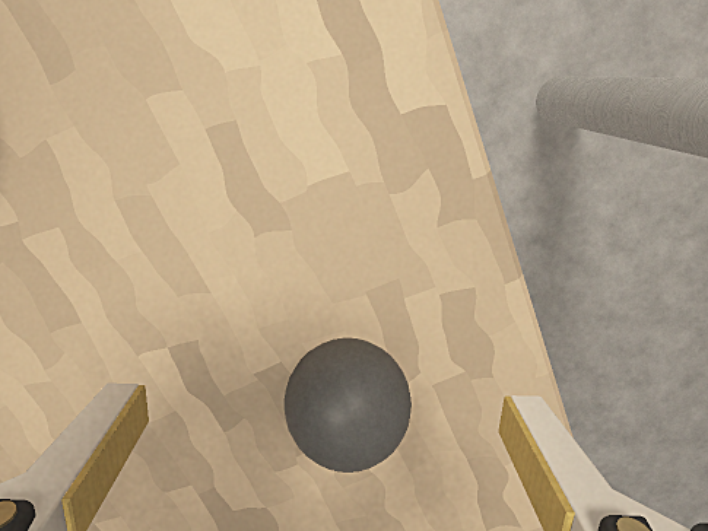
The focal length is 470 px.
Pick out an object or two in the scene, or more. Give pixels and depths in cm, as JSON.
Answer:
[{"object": "ball", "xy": [348, 404], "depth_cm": 13.1}]

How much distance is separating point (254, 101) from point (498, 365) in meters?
0.12

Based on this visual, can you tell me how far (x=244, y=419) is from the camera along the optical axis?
17.8 centimetres

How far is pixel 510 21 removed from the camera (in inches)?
35.46

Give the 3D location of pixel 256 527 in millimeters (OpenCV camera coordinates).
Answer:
(-41, 108, 199)

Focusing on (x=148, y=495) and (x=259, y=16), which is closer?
(x=259, y=16)

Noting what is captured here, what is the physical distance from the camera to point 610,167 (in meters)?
1.01

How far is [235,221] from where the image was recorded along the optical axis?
14.8 cm

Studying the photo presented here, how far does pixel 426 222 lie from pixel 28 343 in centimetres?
14.4

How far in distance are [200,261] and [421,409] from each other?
95 millimetres

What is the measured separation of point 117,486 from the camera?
0.19 metres

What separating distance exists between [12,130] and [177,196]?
5.1cm

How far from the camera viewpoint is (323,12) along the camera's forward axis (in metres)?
0.13

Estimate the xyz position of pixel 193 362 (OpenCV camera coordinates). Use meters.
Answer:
(-0.057, 0.034, 0.168)

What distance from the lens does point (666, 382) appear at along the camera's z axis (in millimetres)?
1230

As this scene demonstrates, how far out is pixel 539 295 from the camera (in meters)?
1.13
